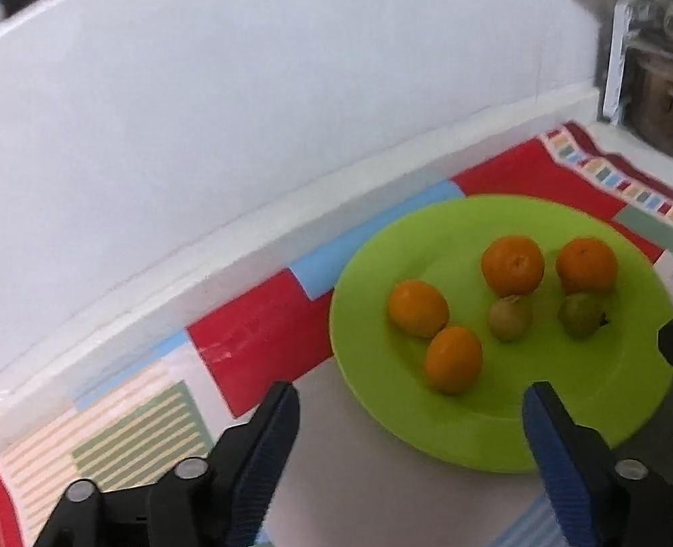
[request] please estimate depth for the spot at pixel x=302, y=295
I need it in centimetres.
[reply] 27.7cm
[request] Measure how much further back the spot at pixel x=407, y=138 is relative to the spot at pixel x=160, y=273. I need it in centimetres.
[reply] 5.6cm
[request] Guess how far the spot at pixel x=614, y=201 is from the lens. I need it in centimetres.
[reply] 30.2cm
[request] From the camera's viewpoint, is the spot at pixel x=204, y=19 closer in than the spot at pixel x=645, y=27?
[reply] Yes
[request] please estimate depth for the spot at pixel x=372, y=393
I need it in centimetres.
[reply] 20.3cm
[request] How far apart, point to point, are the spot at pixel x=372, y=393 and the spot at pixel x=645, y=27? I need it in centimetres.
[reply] 50.4cm
